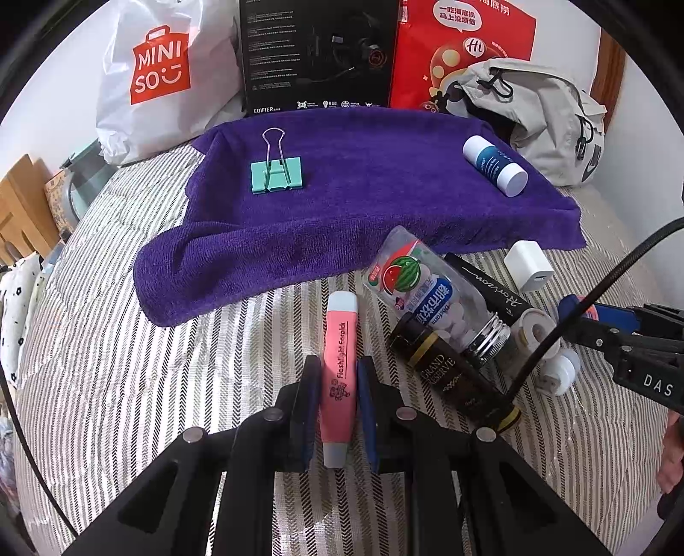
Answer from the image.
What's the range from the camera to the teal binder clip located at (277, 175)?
approximately 19.4 centimeters
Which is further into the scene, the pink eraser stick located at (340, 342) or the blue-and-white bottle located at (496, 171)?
the blue-and-white bottle
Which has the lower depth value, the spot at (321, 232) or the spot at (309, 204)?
the spot at (321, 232)
